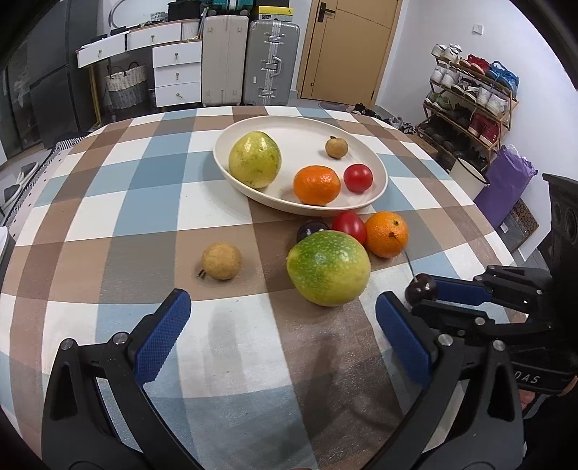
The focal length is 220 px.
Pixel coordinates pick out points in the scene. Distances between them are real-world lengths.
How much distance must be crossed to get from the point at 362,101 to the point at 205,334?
9.581ft

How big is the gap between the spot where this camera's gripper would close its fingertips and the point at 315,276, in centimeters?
2.2

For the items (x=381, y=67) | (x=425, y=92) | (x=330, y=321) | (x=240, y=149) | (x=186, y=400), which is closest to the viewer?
(x=186, y=400)

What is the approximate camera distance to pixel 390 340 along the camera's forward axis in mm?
82

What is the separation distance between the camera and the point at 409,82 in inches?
69.83

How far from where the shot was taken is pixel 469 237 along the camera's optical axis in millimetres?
242

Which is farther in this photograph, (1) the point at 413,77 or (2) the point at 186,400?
(1) the point at 413,77

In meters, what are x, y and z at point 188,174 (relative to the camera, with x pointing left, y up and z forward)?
(0.116, 0.064, 0.251)

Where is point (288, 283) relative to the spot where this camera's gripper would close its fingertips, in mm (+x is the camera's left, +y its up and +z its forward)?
(-5, -11, 46)

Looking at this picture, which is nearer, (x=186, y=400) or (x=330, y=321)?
(x=186, y=400)

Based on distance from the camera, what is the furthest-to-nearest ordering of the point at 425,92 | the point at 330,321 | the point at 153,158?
the point at 425,92 > the point at 153,158 > the point at 330,321

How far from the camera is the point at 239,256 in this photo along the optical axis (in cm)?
16.3

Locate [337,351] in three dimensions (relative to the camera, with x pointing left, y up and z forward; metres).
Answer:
(-0.040, -0.091, 0.140)

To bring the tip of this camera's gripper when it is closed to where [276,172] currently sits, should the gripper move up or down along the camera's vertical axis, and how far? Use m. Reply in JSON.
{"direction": "up", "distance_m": 0.089}

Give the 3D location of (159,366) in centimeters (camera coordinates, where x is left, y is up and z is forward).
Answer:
(4.8, -5.5, 6.5)

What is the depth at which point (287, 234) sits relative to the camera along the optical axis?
211mm

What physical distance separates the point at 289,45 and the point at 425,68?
146.6cm

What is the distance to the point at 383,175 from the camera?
0.257m

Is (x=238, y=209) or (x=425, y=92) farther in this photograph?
(x=425, y=92)

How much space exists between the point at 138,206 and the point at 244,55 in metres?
1.625

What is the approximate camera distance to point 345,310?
0.537ft

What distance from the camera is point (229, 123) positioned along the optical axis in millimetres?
354

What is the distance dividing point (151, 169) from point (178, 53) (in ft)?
5.217

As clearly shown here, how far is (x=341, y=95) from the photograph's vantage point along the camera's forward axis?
7.271 ft

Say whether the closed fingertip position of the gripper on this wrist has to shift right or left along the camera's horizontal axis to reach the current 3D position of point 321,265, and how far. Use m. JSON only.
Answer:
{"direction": "right", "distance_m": 0.024}

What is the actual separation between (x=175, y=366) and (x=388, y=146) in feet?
1.556

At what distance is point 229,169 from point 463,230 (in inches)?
13.12
